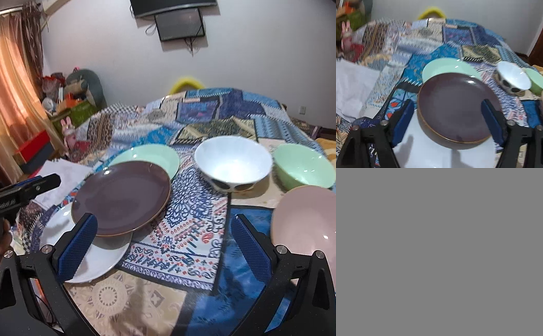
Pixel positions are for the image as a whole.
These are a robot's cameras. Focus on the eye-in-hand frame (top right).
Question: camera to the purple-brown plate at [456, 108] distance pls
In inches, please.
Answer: 9.5 in

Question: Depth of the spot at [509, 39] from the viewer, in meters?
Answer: 1.571 m

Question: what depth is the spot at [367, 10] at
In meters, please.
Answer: 0.940 m

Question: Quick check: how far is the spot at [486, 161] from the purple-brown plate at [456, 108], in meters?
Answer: 0.138 m

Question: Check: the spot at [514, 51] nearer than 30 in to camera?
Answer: no

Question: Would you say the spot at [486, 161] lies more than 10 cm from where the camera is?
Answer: yes

